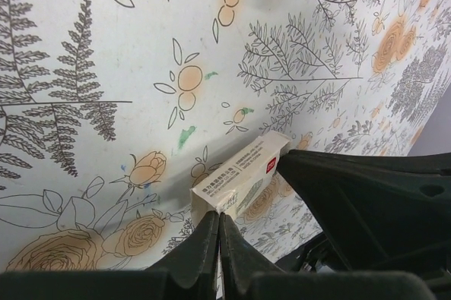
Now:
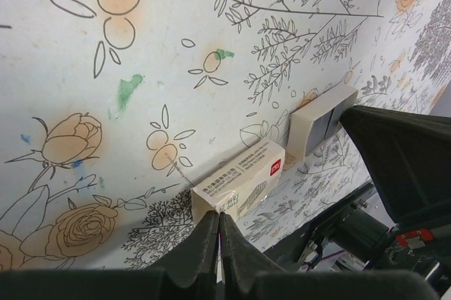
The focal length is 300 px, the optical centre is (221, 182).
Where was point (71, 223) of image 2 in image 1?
[134, 229]
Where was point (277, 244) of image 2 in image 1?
[276, 262]
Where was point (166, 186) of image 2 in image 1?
hidden
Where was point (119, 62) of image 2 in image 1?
[183, 119]
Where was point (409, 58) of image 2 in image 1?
[387, 106]
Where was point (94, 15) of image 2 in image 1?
[175, 92]
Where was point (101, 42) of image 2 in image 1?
[175, 107]
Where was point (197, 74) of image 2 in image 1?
[229, 125]
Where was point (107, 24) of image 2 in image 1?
[181, 97]
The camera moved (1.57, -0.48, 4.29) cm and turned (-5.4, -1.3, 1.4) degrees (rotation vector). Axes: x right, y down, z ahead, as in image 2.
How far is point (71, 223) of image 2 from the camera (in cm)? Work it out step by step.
Same point in image 1: (134, 229)
Lens distortion: small
Corrected for the turn = (134, 229) rotated by (5.4, 1.3, -1.4) degrees = (143, 202)
Shift in x = 143 - 71 = 72 px
Pixels from centre = 143 - 221 = -78 px
Depth = (focal length · move right - pixels from centre · move ahead) / shift = (300 · 1.57 - (-78) · 4.29) / 72 = (471 - (-334.62)) / 72 = 805.62 / 72 = 11.2 cm
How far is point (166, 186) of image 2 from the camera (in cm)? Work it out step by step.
Same point in image 1: hidden, so can't triangulate
Estimated depth ≈ 13.5 cm
